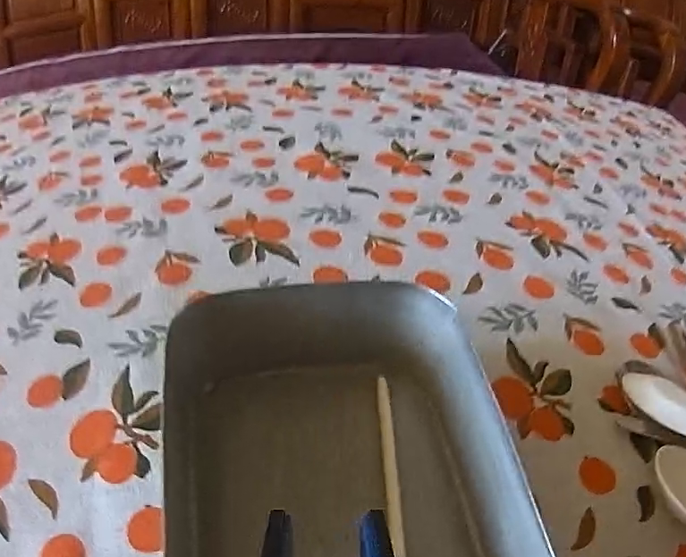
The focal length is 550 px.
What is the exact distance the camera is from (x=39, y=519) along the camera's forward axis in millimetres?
194

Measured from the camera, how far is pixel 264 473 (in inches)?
8.74

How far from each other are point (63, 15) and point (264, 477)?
1.272 m

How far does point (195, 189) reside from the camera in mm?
398

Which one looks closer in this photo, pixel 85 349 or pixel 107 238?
pixel 85 349

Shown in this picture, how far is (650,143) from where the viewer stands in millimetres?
597

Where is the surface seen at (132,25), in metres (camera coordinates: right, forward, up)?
(-0.468, 1.118, 0.608)

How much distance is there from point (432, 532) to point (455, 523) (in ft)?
0.038

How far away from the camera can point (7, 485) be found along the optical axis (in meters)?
0.204

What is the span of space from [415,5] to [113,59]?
0.683 m

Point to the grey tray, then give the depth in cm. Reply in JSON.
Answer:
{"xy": [517, 479], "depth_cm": 17.4}

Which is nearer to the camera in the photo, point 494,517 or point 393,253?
point 494,517

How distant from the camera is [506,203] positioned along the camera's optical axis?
418 mm

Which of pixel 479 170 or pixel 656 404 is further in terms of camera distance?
pixel 479 170

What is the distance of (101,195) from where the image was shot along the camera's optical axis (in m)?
0.391

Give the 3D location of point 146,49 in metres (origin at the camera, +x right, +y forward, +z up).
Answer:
(-0.411, 1.070, 0.514)

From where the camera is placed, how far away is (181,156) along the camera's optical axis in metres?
0.442

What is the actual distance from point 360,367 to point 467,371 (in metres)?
0.064
